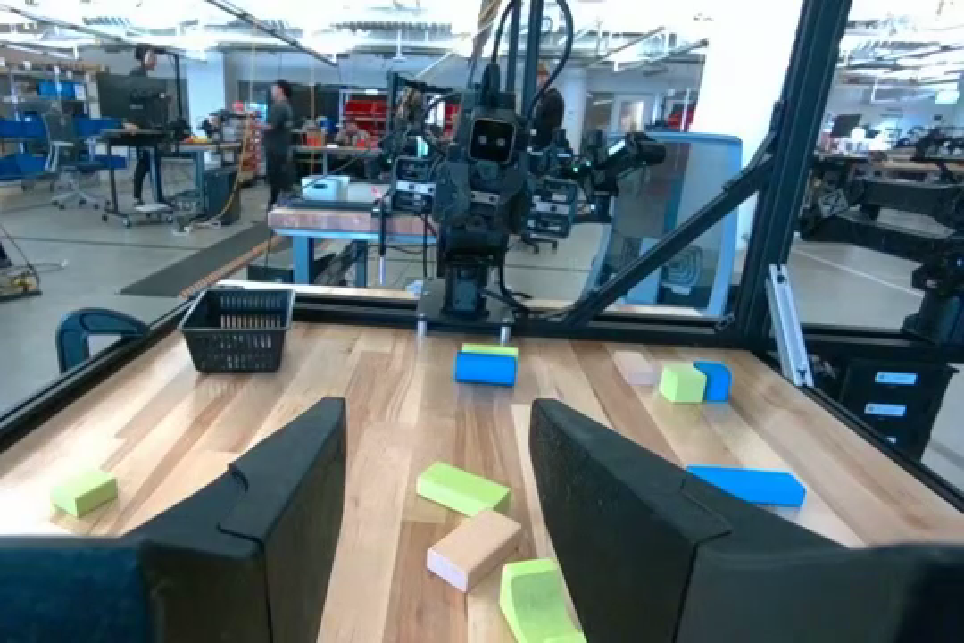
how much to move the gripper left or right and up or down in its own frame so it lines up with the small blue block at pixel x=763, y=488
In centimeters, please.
25.9 cm to the right and 20.1 cm down.
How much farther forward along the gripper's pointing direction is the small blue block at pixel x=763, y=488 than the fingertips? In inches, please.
Around 10.3 in.
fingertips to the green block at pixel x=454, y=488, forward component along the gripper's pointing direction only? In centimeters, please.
Around 25.7 cm.
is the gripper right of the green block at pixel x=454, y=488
No.
